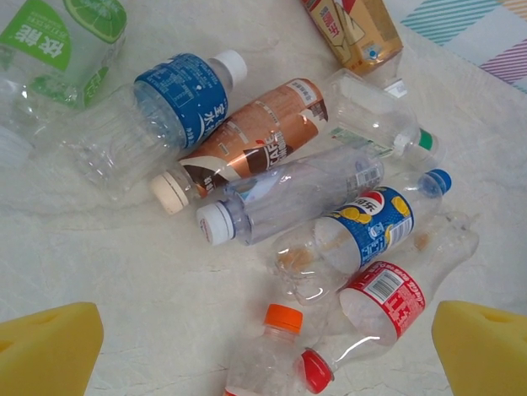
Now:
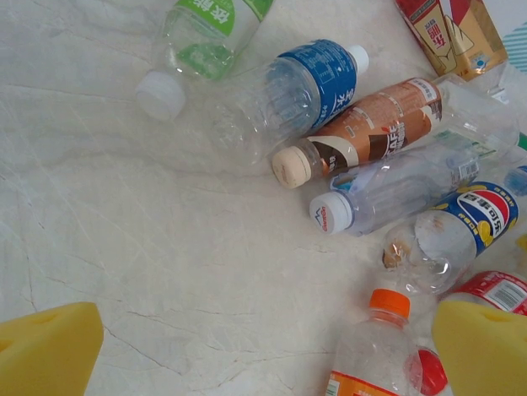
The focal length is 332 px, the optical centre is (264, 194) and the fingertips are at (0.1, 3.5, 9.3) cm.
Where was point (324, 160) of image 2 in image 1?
[197, 183]
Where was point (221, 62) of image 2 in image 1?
[65, 99]
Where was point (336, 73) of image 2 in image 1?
[195, 93]
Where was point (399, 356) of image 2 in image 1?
[283, 369]
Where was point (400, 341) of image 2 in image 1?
[286, 354]
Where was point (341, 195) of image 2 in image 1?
[222, 206]
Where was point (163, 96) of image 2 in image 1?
out of view
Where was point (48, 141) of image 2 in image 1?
out of view
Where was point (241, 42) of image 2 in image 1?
[87, 72]
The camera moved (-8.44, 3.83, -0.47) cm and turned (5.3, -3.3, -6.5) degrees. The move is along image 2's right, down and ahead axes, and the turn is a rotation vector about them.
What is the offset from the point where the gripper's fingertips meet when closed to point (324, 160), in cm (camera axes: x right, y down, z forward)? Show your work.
Match in image 1: (197, 183)
Lens distortion: small
With the camera's turn undone = (197, 183) rotated by (-5.3, 3.3, 6.5) degrees = (217, 207)
Disparity in x = 217 - 324 = -107 px
Pixels from centre = 217 - 264 = -47 px
Depth = (focal length · move right - pixels from centre · move ahead) / disparity = (332 · (-8.44) - (-47) · (-0.47)) / (-107) = (-2802.08 - 22.09) / (-107) = -2824.17 / (-107) = 26.4 cm
Right of the camera = (x - centre x) · depth / focal length = (324 - 264) · 26.4 / 332 = 4.8 cm
Down from the camera = (y - centre y) · depth / focal length = (160 - 194) · 26.4 / 332 = -2.7 cm
From the fingertips = (right, down, depth) - fingertips = (4.8, -2.7, 26.4) - (0.1, 3.5, 9.3) = (4.7, -6.2, 17.1) cm
Would closing now pinch that exact spot? no
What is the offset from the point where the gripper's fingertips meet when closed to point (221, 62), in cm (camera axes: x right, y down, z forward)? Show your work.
Match in image 1: (65, 99)
Lens distortion: small
With the camera's turn undone = (65, 99) rotated by (-5.3, 3.3, 6.5) degrees = (104, 114)
Disparity in x = 104 - 221 = -117 px
Pixels from centre = 104 - 264 = -160 px
Depth = (focal length · move right - pixels from centre · move ahead) / disparity = (332 · (-8.44) - (-160) · (-0.47)) / (-117) = (-2802.08 - 75.2) / (-117) = -2877.28 / (-117) = 24.6 cm
Right of the camera = (x - centre x) · depth / focal length = (221 - 264) · 24.6 / 332 = -3.2 cm
Down from the camera = (y - centre y) · depth / focal length = (62 - 194) · 24.6 / 332 = -9.8 cm
From the fingertips = (right, down, depth) - fingertips = (-3.2, -9.8, 24.6) - (0.1, 3.5, 9.3) = (-3.3, -13.3, 15.3) cm
Would closing now pinch that exact spot? no
